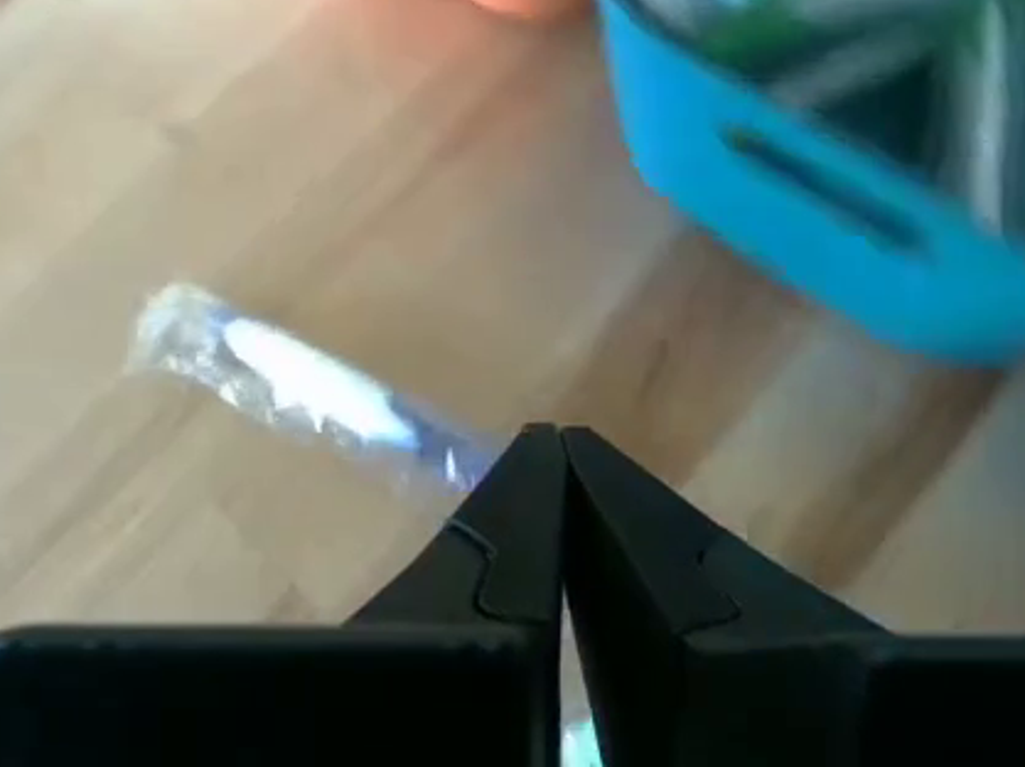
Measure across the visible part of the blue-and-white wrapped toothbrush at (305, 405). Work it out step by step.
True size ~ 2.3 cm
Opposite edges: (292, 433), (330, 356)
Size in pixels = sqrt((330 - 292)**2 + (433 - 356)**2) = 86 px
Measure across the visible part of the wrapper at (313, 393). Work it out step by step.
True size ~ 2.3 cm
Opposite edges: (293, 434), (333, 355)
Size in pixels = sqrt((333 - 293)**2 + (434 - 355)**2) = 89 px
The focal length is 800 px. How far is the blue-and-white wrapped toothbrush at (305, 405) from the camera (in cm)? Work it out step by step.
Depth = focal length * true size / size in pixels = 800 * 2.3 / 86 = 21.4 cm
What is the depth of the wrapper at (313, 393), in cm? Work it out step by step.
Depth = focal length * true size / size in pixels = 800 * 2.3 / 89 = 20.7 cm
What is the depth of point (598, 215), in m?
0.223
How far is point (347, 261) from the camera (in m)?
0.225
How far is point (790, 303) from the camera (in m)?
0.211
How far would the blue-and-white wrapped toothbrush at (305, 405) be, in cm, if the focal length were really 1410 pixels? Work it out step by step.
Depth = focal length * true size / size in pixels = 1410 * 2.3 / 86 = 37.7 cm
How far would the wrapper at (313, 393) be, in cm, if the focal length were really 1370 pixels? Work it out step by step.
Depth = focal length * true size / size in pixels = 1370 * 2.3 / 89 = 35.4 cm
